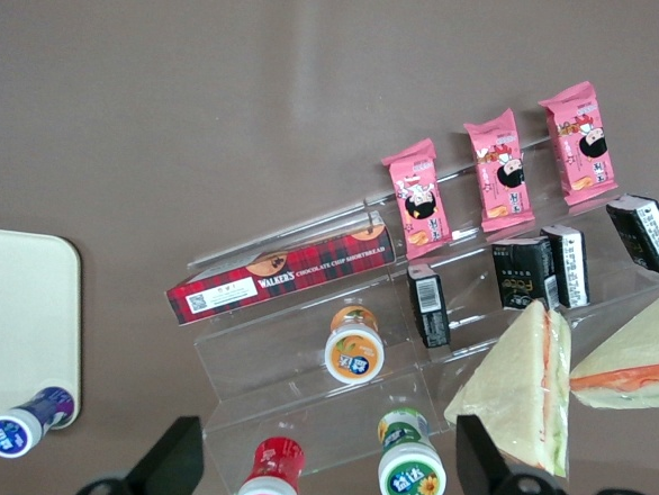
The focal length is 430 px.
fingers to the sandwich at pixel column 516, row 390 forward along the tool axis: 19.9cm
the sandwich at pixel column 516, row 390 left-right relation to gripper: right
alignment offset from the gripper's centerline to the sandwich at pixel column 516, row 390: right 13.9cm and down 7.3cm
